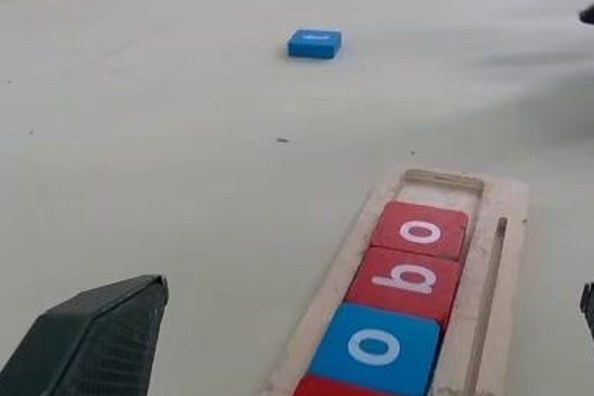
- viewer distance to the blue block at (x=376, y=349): 16.0 cm
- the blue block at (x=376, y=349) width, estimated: 2.9 cm
